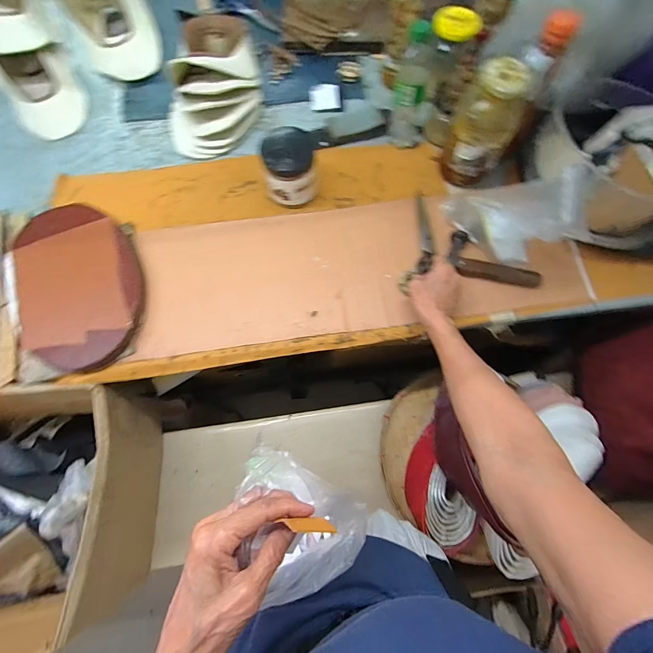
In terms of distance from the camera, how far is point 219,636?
20.6cm

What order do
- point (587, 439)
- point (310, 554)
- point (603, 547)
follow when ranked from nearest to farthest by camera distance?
1. point (603, 547)
2. point (310, 554)
3. point (587, 439)

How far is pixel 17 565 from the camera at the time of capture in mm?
579

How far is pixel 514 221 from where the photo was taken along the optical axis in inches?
18.61

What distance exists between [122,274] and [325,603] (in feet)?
1.75

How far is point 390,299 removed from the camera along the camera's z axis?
0.55 meters

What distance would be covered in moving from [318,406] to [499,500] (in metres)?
0.98

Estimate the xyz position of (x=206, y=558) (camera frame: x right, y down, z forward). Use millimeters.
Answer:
(-78, 151, 217)

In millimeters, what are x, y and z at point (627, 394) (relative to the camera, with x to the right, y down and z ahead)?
(526, 119, 585)

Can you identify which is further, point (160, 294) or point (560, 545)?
point (160, 294)

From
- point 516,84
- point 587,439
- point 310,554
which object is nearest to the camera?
point 310,554

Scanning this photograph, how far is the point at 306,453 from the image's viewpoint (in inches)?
27.40

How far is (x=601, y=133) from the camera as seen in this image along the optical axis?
51.3cm

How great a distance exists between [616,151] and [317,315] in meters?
0.51

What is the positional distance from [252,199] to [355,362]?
28.97 inches

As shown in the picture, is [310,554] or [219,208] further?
[219,208]

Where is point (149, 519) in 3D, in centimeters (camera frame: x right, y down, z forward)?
(-33.0, 35.9, 62.4)

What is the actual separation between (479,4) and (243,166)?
507mm

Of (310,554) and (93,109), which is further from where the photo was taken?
(93,109)

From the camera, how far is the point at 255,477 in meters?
0.26

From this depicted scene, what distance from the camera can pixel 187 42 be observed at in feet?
2.14

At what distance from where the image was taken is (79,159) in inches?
26.39

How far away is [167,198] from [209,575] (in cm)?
60.5
